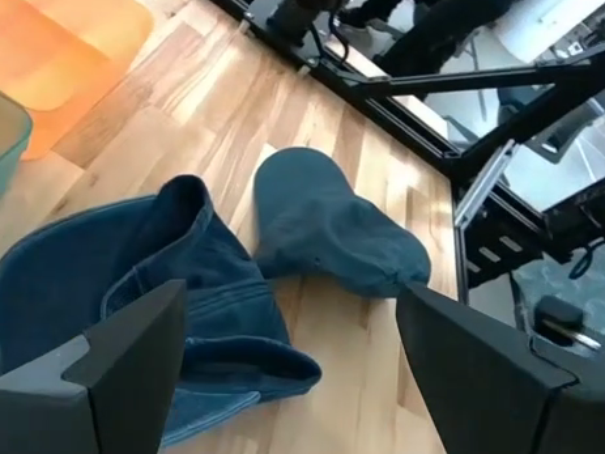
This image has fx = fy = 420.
<question>I want the one farther from the camera, the spot at pixel (524, 276) or the spot at pixel (357, 118).
(A) the spot at pixel (524, 276)
(B) the spot at pixel (357, 118)</question>
<answer>A</answer>
<question>depth of the spot at pixel (230, 296)
(A) 26.7 inches
(B) 6.4 inches
(C) 13.0 inches</question>
<answer>C</answer>
<question>What's the distance to the spot at pixel (599, 147) from the camera position?
(A) 158.6 inches
(B) 111.5 inches</question>
<answer>A</answer>
<question>From this vantage point, how far off is the spot at pixel (486, 338)?
(A) 13.8 inches
(B) 6.5 inches
(C) 3.0 inches
(D) 29.5 inches</question>
<answer>C</answer>
